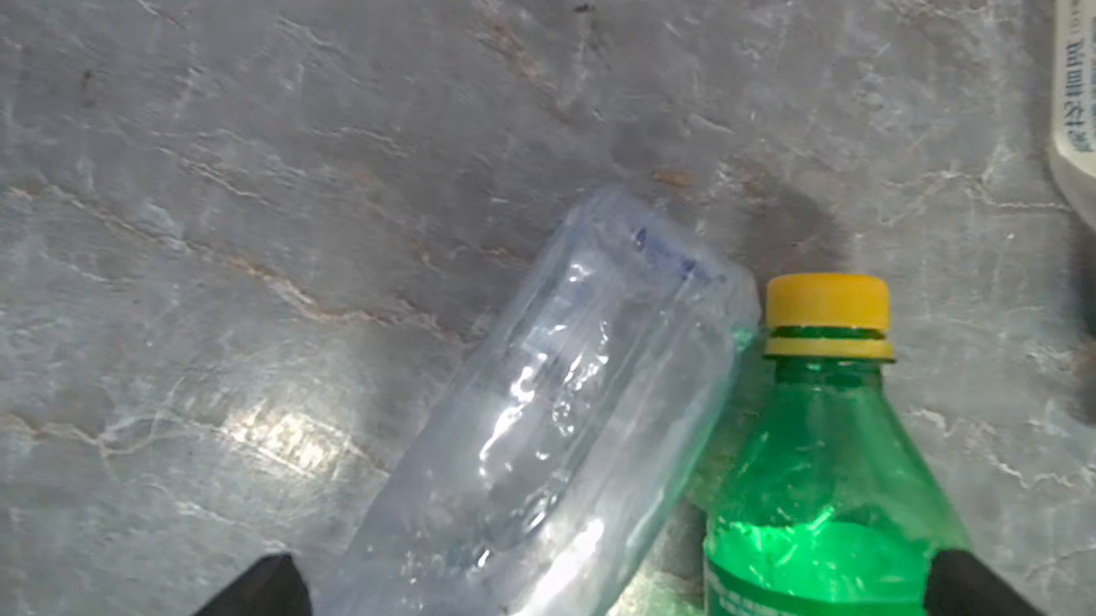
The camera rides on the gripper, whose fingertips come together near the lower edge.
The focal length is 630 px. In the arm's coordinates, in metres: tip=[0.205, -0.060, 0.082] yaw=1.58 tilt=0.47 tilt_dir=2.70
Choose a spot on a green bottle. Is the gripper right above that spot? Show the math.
Green bottle: at (827, 558)
Spot straight below the gripper: (534, 430)
Offset right in the image ≈ 0.056 m
Offset up in the image ≈ -0.015 m
Image right, in the arm's axes = (cos(yaw), sin(yaw)) = (cos(1.58), sin(1.58)) = (-0.009, 1.000)
Image up, in the arm's axes = (-sin(yaw), cos(yaw)) = (-1.000, -0.009)
Move = offset right * image right + offset up * image up = 0.056 * (-0.009, 1.000) + (-0.015) * (-1.000, -0.009) = (0.014, 0.056) m
New position = tip + move = (0.205, -0.060) + (0.014, 0.056) = (0.219, -0.004) m
Distance to move = sqrt(0.014^2 + 0.056^2) = 0.058 m
Lined up (within 0.02 m)? 0.058 >= 0.02, so no
